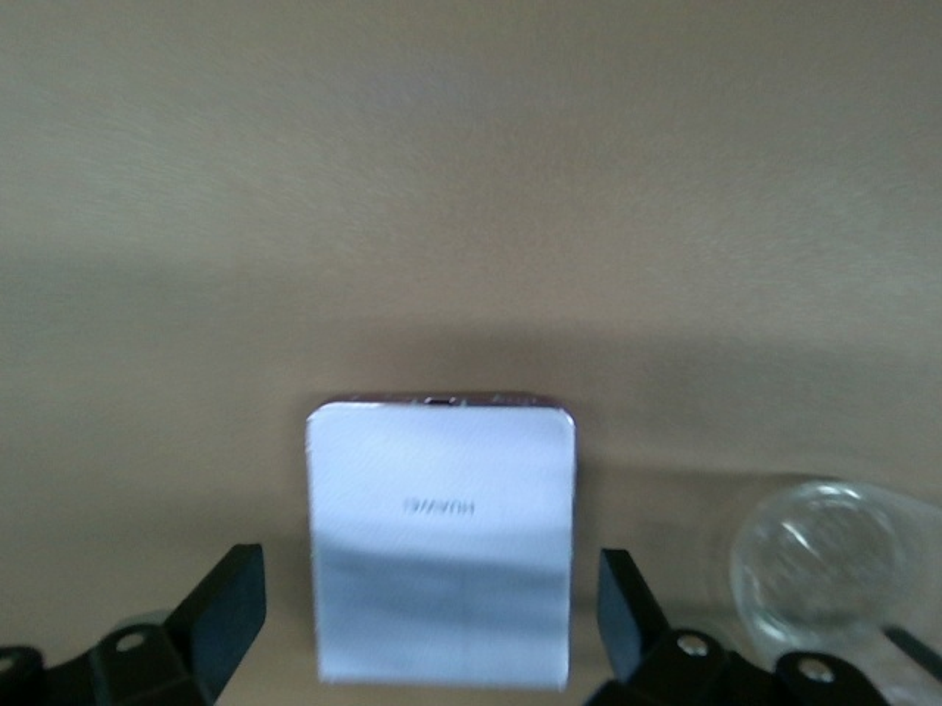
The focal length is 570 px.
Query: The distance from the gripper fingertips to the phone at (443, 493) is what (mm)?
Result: 22 mm.
